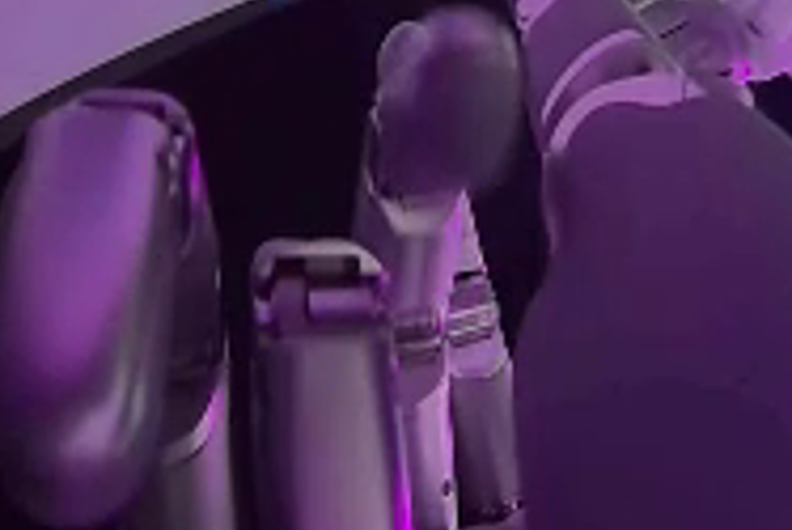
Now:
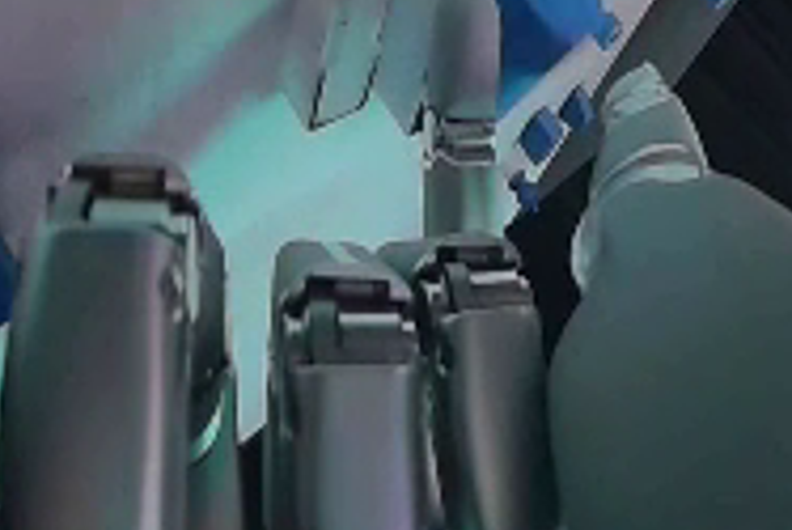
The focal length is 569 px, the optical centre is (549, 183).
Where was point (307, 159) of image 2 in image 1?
out of view
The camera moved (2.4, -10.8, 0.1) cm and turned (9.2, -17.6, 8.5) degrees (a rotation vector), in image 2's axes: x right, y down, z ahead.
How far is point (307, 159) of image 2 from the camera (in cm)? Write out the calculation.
In image 1: out of view, so can't triangulate
Estimated depth ≈ 17.0 cm
